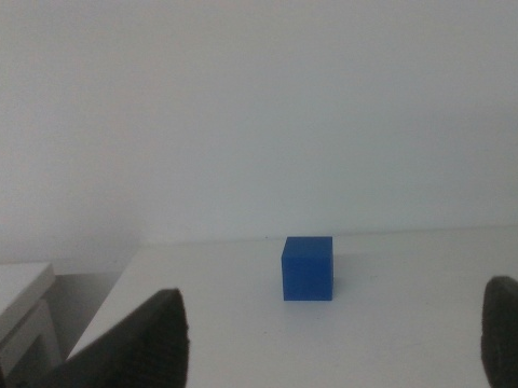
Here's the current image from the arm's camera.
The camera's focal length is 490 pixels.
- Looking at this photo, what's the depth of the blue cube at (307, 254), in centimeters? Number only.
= 50.3
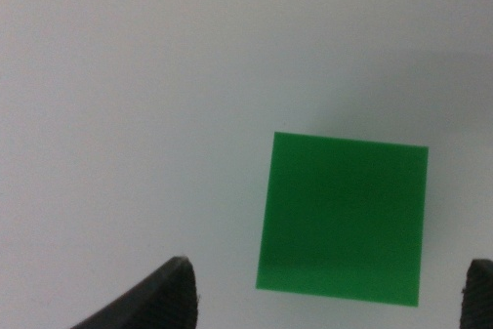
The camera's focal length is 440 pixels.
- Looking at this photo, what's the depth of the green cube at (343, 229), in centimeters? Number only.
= 13.5
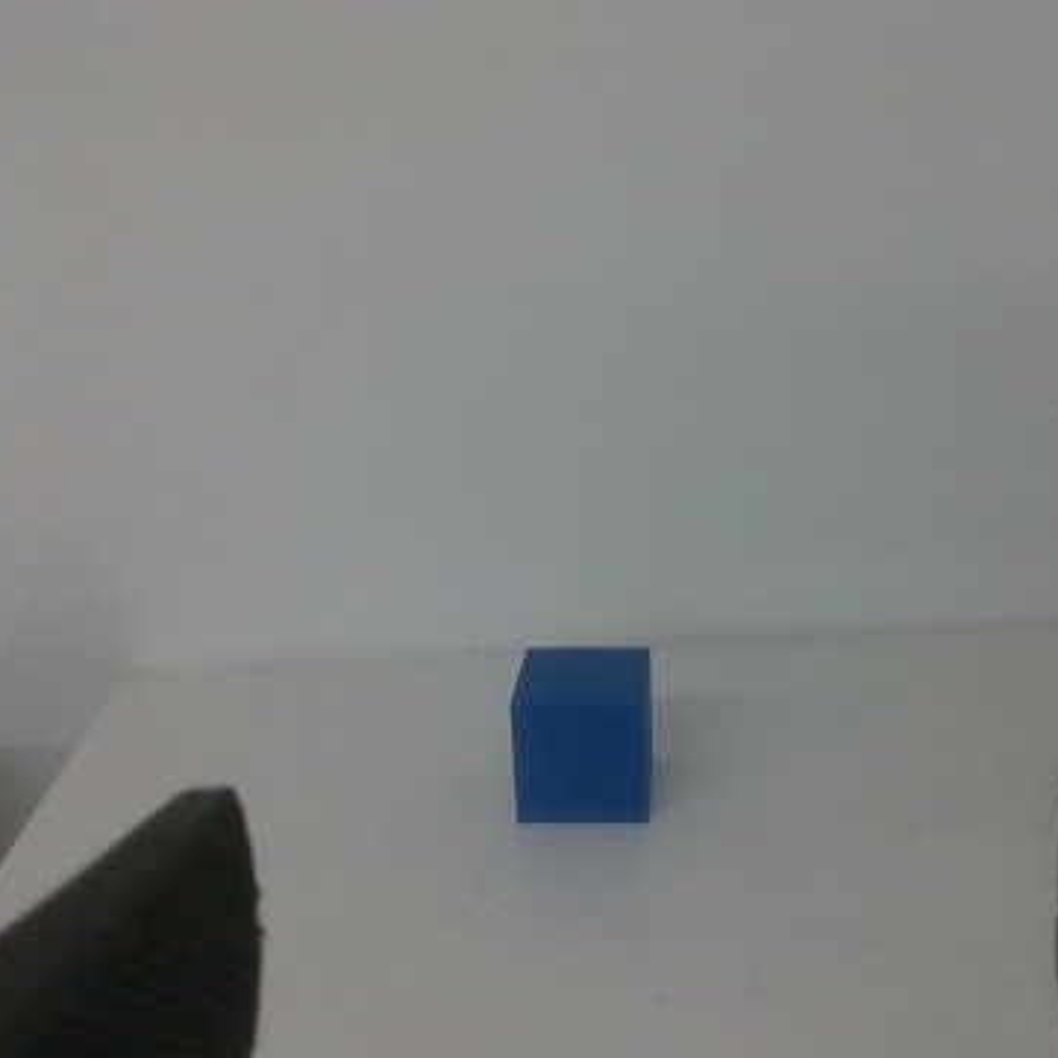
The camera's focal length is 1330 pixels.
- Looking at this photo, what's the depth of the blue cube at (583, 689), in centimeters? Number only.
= 50.7
